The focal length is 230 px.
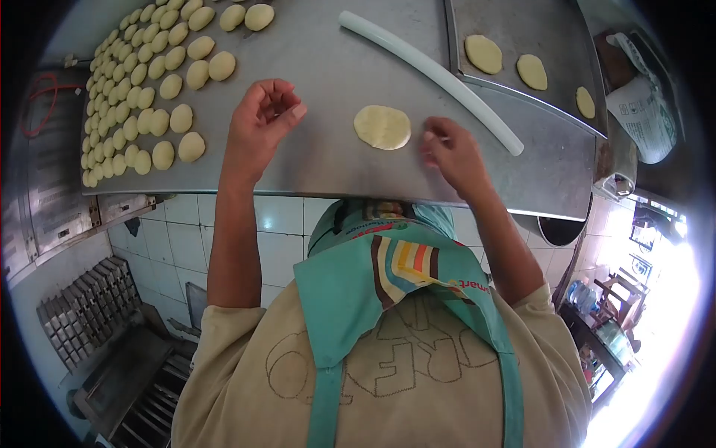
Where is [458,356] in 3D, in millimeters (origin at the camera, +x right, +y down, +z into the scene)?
(95, 124, 165)

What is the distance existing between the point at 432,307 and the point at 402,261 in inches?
2.91

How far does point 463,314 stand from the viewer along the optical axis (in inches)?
7.54

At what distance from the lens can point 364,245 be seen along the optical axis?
0.259 meters

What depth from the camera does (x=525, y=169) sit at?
0.367 meters

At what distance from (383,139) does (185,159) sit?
1.308 feet

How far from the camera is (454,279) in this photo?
0.246 m

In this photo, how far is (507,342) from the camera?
0.559ft

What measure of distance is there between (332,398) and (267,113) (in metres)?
0.328

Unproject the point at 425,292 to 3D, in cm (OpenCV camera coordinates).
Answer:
(8.0, 8.1, 23.8)

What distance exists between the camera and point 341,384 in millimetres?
148

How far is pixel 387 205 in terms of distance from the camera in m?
0.470

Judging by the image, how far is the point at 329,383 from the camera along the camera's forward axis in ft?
0.484

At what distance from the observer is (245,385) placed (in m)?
0.147

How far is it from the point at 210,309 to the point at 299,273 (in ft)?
0.540

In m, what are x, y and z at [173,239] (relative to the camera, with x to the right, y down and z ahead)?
(-1.535, 0.166, 1.510)
